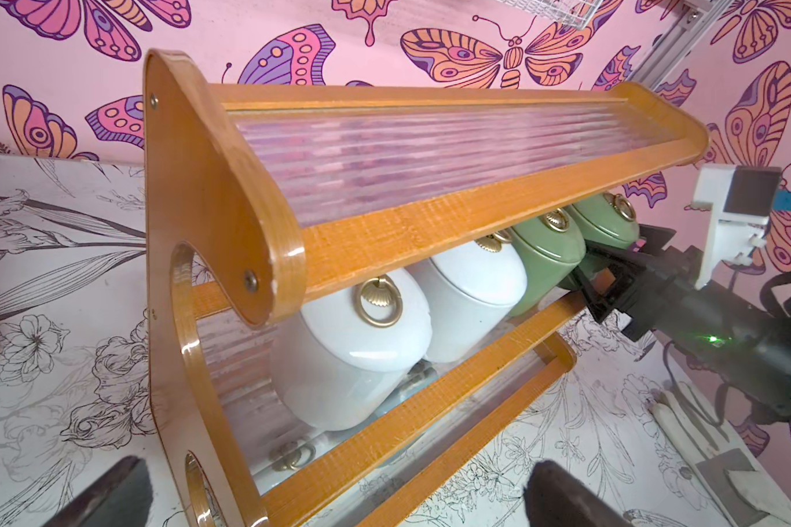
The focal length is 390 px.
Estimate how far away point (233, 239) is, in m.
0.11
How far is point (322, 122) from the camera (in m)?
0.18
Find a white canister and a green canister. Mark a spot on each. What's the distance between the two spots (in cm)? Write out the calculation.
White canister: pixel (345, 350), depth ≈ 17.8 cm
Green canister: pixel (550, 244), depth ≈ 29.4 cm
Gap across the image ≈ 16.4 cm
Depth gap = 29.4 − 17.8 = 11.6 cm
Straight-line distance = √(gap across the image² + depth gap²) = √(16.4² + 11.6²) = 20.1 cm
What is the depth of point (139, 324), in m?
0.40
